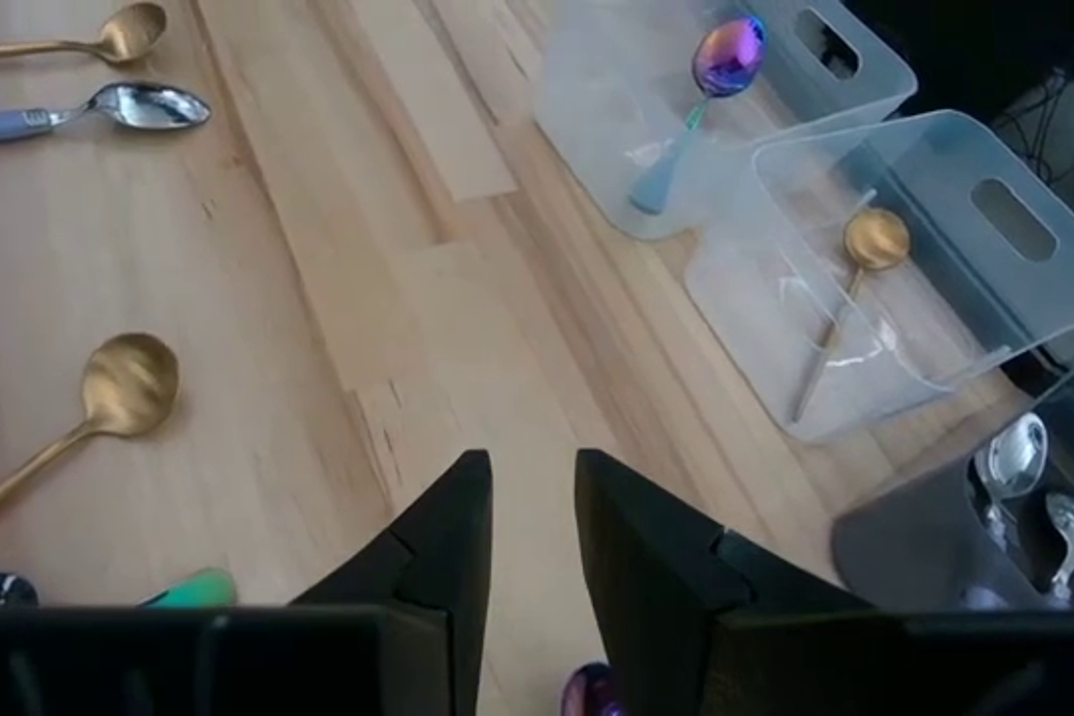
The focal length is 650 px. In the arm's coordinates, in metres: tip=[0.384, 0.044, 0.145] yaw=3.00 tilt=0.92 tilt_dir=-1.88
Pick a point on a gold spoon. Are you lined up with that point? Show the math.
Gold spoon: at (874, 237)
Going straight down, the gripper lands at: (416, 623)
Offset right in the image ≈ 0.269 m
Offset up in the image ≈ 0.230 m
Image right, in the arm's axes = (cos(yaw), sin(yaw)) = (cos(3.00), sin(3.00)) = (-0.990, 0.141)
Image up, in the arm's axes = (-sin(yaw), cos(yaw)) = (-0.141, -0.990)
Move = offset right * image right + offset up * image up = 0.269 * (-0.990, 0.141) + 0.230 * (-0.141, -0.990) = (-0.299, -0.190) m
New position = tip + move = (0.384, 0.044) + (-0.299, -0.190) = (0.085, -0.146) m
Distance to move = sqrt((-0.299)^2 + (-0.190)^2) = 0.354 m
Lined up (within 0.02 m)? 0.354 >= 0.02, so no
